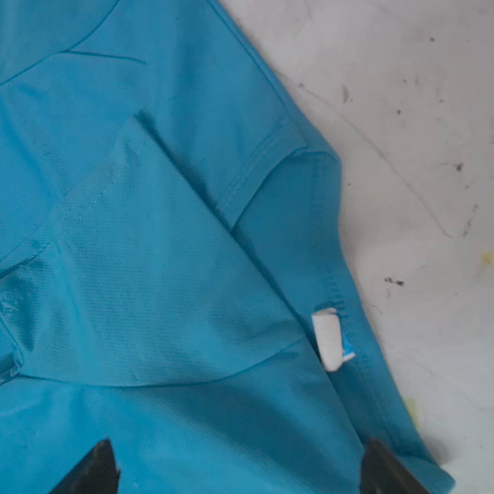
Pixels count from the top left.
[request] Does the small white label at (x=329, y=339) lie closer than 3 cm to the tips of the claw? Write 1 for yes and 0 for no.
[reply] 0
